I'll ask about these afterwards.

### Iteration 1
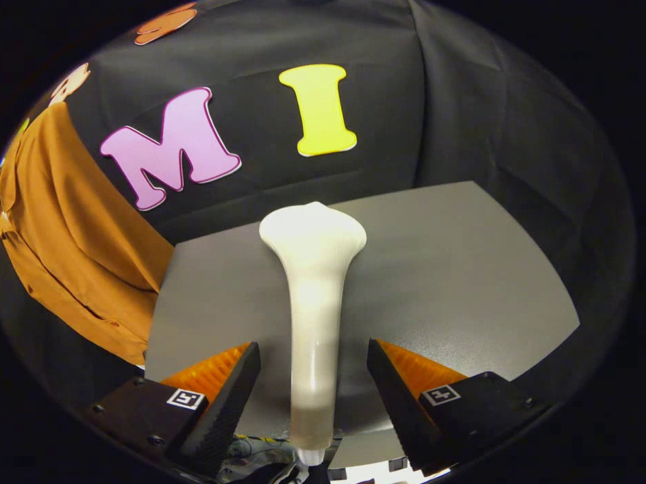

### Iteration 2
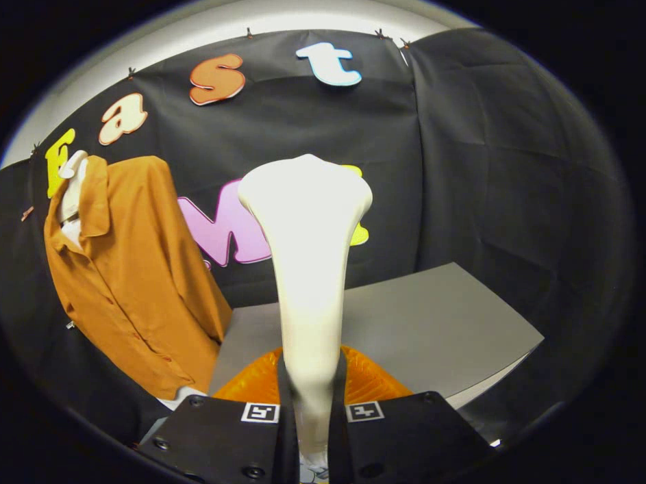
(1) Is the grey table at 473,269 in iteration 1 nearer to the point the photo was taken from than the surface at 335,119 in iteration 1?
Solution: Yes
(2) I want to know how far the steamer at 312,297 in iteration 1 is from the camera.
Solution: 17.6 cm
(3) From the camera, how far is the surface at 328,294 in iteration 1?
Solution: 18.0 cm
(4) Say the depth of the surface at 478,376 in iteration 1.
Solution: 6.4 cm
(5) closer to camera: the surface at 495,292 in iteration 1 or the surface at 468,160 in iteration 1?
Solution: The surface at 495,292 in iteration 1
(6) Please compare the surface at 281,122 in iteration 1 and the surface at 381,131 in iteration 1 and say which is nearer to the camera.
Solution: The surface at 281,122 in iteration 1
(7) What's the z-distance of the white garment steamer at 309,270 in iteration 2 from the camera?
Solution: 10.6 cm
